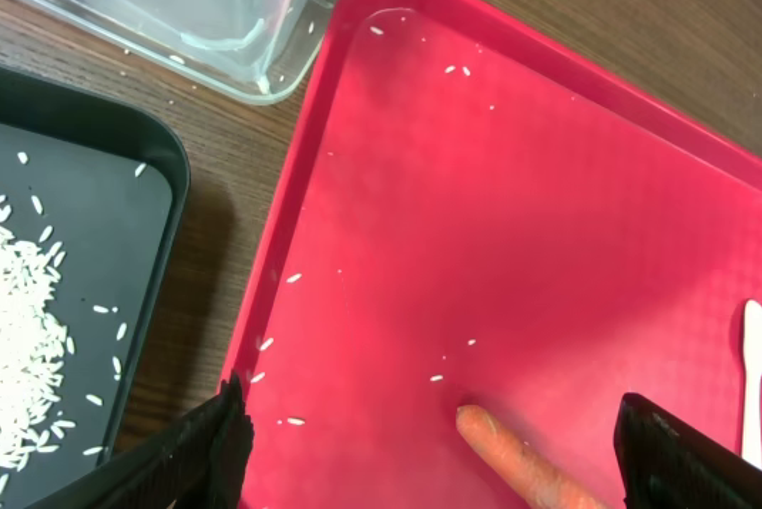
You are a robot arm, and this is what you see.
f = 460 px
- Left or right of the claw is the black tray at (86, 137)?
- Left
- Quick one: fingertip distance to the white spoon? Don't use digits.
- Fourteen inches
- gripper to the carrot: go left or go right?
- Right
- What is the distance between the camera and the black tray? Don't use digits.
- Seven inches
